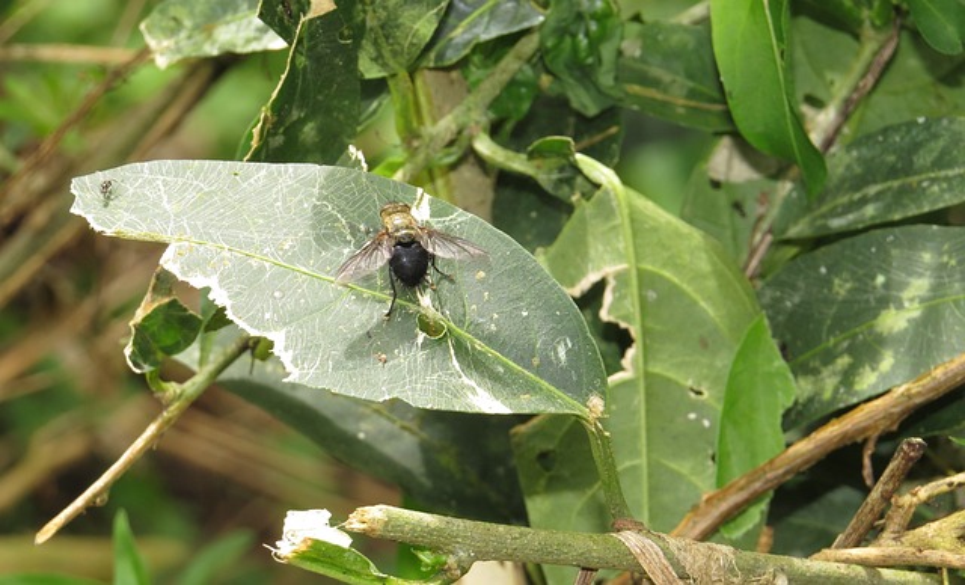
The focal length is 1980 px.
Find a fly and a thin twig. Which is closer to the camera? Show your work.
Fly: at (404, 251), depth ≈ 24.2 cm
Thin twig: at (834, 124), depth ≈ 30.0 cm
Compare the depths: 24.2 < 30.0
Answer: fly
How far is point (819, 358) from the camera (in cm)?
28.1
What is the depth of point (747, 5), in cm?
26.8
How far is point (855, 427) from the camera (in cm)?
26.7
